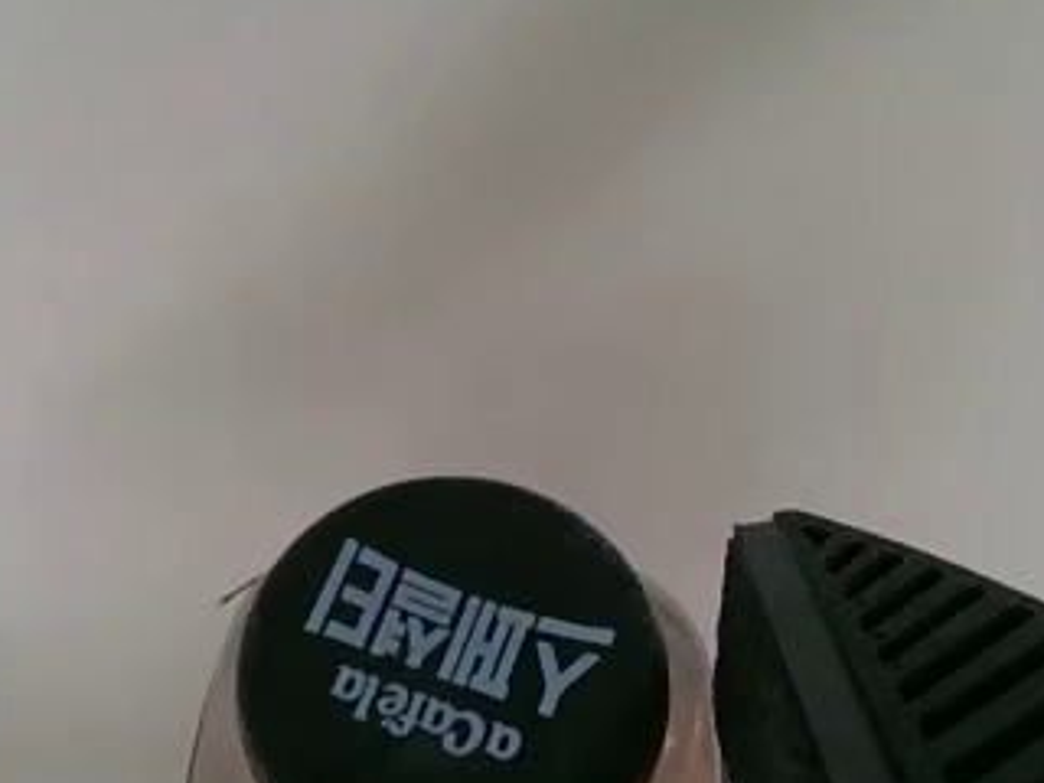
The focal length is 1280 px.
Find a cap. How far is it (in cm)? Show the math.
Pixel: (451, 657)
Edge pixels: (239, 703), (667, 703)
Span in the image = 667 - 239 = 428 px
True span ≈ 3.8 cm
Distance = focal length · true span / span in the image = 1280 · 3.8 / 428 = 11.4 cm
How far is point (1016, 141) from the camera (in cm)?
35.4
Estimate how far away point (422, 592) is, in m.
0.117
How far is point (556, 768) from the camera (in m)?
0.110
